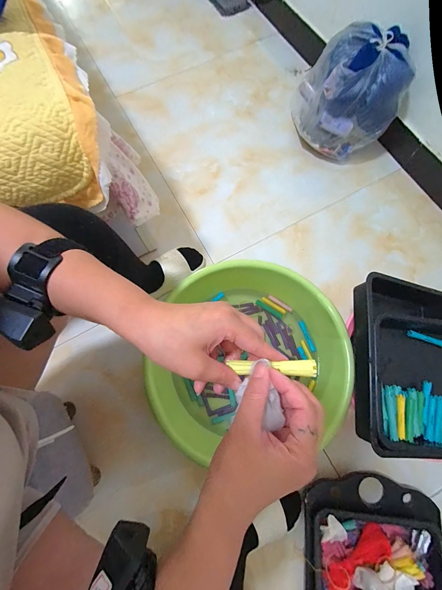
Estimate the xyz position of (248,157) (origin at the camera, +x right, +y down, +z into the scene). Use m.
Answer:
(0.099, -0.485, 0.926)

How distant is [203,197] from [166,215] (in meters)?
0.148

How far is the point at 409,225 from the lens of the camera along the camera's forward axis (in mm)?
845

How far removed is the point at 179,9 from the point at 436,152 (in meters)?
1.146

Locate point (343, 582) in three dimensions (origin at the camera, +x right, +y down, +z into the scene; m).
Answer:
(0.237, 0.556, 0.506)

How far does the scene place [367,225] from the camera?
84.6 centimetres

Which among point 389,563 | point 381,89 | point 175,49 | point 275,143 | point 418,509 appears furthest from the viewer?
point 175,49

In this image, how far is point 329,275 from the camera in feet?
2.638

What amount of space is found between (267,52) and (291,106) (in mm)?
330

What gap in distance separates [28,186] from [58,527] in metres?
0.484

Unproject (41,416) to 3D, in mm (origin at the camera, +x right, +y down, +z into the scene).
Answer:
(-377, 254, 548)

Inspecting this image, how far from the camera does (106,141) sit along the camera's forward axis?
16.62 inches

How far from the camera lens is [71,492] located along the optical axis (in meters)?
0.529

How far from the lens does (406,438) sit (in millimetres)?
496

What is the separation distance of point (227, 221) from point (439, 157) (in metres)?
0.692

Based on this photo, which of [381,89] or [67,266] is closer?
[67,266]

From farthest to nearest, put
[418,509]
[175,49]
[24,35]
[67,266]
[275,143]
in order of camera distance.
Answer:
[175,49], [275,143], [418,509], [24,35], [67,266]

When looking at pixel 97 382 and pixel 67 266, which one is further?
pixel 97 382

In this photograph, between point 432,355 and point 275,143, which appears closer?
point 432,355

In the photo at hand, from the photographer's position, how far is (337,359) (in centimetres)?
59.9

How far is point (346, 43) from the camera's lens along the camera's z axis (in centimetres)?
71.9

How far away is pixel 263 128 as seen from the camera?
950mm

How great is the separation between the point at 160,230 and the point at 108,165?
39.1 centimetres
